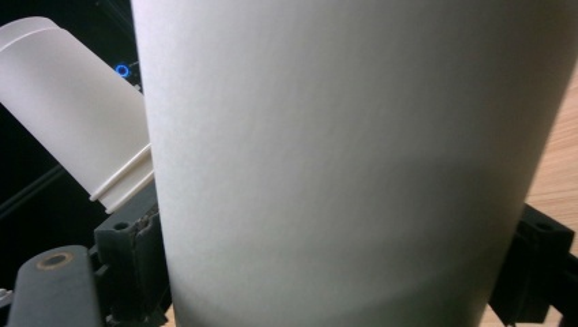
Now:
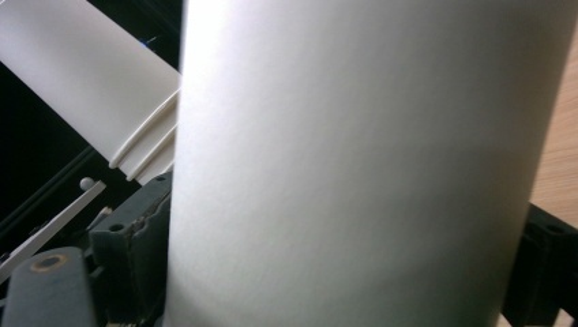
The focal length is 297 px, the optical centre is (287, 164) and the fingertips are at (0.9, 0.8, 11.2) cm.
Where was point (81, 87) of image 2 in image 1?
[70, 126]
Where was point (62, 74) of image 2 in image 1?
[53, 112]
